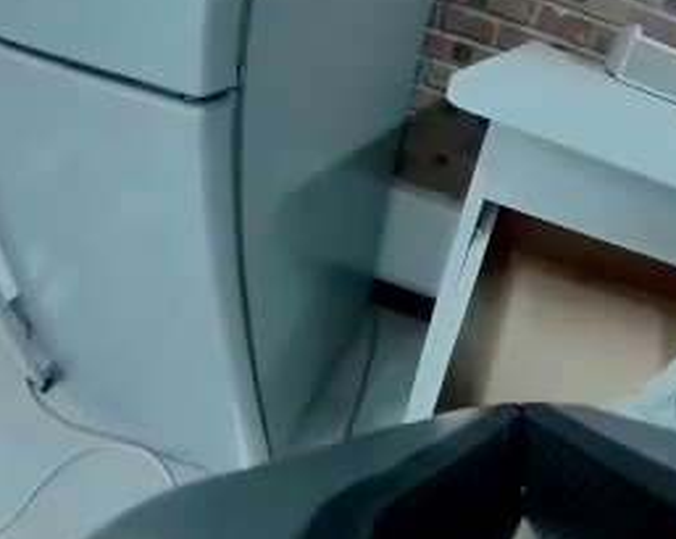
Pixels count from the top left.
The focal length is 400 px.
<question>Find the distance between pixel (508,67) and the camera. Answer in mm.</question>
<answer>It's 282 millimetres away.</answer>
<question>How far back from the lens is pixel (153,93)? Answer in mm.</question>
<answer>Looks like 273 millimetres.</answer>
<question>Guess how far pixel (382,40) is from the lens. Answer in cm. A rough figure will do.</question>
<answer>Pixel (382,40) sits about 49 centimetres away.</answer>
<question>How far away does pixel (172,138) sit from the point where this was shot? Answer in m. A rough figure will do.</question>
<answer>I'd estimate 0.28 metres.</answer>
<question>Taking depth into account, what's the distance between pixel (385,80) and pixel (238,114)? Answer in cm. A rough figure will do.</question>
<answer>My estimate is 34 centimetres.</answer>
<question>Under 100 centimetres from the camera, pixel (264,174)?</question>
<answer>Yep.</answer>
